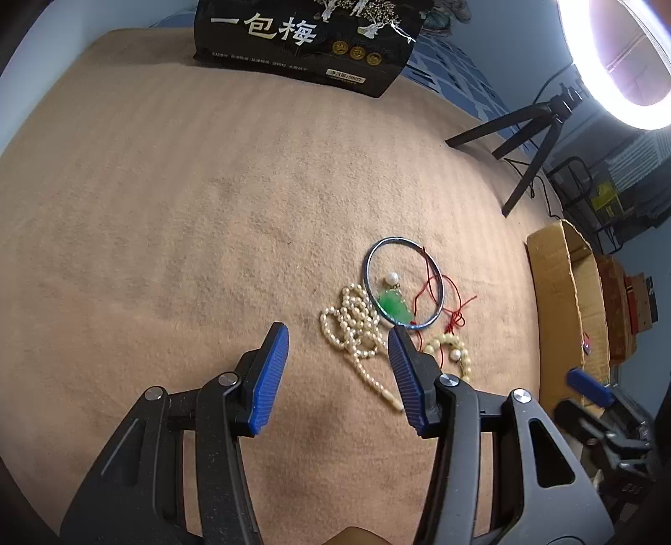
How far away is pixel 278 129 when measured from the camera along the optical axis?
19.3cm

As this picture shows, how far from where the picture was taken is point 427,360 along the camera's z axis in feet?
0.294

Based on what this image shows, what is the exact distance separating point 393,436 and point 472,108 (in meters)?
0.604

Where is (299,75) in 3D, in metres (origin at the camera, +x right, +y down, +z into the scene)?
(-0.042, -0.211, 0.230)

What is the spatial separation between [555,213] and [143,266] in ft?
2.121

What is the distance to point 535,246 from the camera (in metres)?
0.258

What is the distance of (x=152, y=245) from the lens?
0.127 meters

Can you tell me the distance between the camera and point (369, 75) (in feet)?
0.773

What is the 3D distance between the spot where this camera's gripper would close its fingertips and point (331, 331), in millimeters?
20

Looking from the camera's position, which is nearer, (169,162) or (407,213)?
(169,162)

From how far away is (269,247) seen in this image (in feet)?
0.510

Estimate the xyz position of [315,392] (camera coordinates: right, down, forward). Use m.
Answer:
(-0.012, 0.072, 0.134)

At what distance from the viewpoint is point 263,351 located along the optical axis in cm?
9.5

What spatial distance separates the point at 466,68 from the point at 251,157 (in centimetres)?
99.1

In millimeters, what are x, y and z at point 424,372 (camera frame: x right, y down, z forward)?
(31, 38, 81)

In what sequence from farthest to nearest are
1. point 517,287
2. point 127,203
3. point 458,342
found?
point 517,287 → point 458,342 → point 127,203

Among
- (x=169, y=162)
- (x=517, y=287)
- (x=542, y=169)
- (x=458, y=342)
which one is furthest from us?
(x=542, y=169)

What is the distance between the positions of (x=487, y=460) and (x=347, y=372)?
0.557 ft

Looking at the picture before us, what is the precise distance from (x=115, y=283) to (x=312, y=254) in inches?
5.04

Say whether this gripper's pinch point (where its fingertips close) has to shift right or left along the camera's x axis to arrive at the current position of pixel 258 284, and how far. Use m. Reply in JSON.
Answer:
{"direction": "left", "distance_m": 0.045}

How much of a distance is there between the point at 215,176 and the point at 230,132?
48 millimetres

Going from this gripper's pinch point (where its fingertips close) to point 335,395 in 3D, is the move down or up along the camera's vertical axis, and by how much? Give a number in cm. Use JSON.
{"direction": "down", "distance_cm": 4.1}

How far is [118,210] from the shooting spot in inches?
4.84

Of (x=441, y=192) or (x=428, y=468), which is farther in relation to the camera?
(x=441, y=192)

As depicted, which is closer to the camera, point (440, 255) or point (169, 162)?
point (169, 162)

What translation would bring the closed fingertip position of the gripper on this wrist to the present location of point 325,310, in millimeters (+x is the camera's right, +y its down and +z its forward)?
(-7, -7, 23)

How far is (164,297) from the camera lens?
12.1cm
